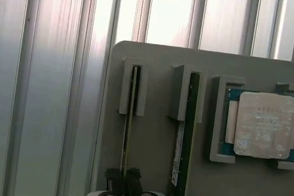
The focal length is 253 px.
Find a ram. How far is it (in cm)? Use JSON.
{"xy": [129, 122], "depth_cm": 15.6}
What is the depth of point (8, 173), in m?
0.185
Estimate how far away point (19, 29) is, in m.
0.183
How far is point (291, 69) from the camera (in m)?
0.177
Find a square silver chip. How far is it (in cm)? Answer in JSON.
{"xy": [265, 124], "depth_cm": 16.3}
